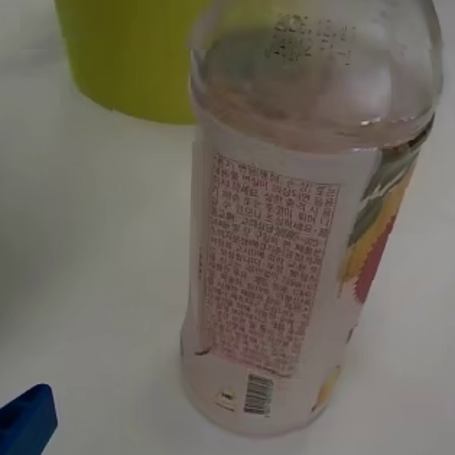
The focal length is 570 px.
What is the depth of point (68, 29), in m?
0.362
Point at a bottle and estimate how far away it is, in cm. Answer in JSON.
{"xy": [314, 94], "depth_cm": 12.8}
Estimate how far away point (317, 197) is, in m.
0.143
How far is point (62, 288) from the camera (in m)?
0.270
